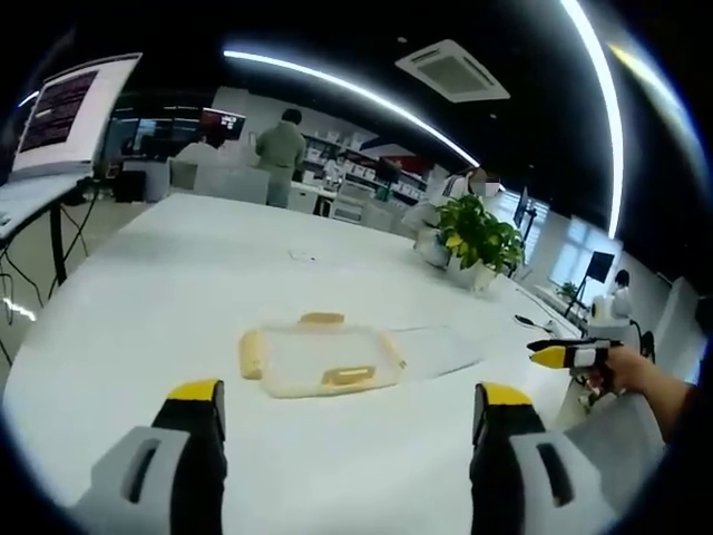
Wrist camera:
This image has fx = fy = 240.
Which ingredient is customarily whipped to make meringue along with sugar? Egg whites
How far does the camera sit from the potted plant seen at (x=477, y=240)? In m, please. The scene depth at the potted plant seen at (x=477, y=240) is 0.724m.
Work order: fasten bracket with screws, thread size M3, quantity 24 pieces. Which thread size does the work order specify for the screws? M3
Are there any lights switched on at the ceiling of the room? Yes, long strip lights are lit on the ceiling.
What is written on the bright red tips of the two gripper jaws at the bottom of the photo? The tips are yellow, not red.
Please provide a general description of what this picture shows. The picture is a wide-angle view of an office or workshop in which gripper jaws face a large white table holding a clear container part with yellowish clips, while people are present in the background.
Need depth of pixel (x=265, y=112) from the camera. In m, please. Seen from the camera, pixel (x=265, y=112) lies at a depth of 4.111m.
